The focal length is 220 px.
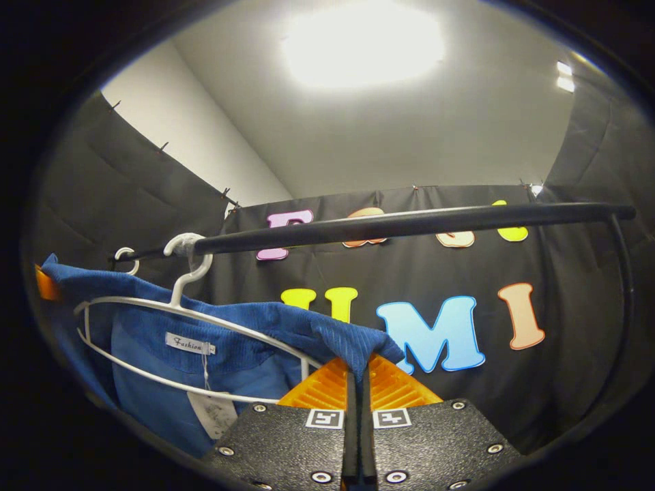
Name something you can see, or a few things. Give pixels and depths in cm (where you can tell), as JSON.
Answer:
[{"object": "upright post", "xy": [626, 307]}, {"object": "jacket", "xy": [269, 318], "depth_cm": 18.1}, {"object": "rail", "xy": [411, 222], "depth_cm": 12.9}, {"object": "hanger", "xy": [174, 306]}]

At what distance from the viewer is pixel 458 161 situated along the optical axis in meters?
1.99

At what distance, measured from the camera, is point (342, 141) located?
6.907 feet

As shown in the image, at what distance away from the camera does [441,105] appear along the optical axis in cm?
141.9

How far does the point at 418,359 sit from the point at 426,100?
218.2 centimetres

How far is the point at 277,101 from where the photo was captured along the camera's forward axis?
1.66 meters

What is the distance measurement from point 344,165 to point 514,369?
8.530 feet

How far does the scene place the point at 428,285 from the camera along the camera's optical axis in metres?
0.69

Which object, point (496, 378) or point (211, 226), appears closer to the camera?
point (496, 378)

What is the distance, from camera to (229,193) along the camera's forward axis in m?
1.42

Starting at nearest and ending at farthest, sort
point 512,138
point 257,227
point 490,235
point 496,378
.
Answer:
point 496,378, point 490,235, point 257,227, point 512,138

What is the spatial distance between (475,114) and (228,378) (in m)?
2.48

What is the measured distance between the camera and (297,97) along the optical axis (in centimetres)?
160.4

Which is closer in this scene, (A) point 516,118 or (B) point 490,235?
(B) point 490,235

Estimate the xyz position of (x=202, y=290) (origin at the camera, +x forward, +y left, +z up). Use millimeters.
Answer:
(956, 637, -249)

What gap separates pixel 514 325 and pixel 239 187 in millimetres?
2615

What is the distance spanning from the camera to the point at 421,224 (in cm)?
12.7

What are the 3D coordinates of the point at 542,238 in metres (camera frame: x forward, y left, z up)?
(0.606, -0.921, 0.045)
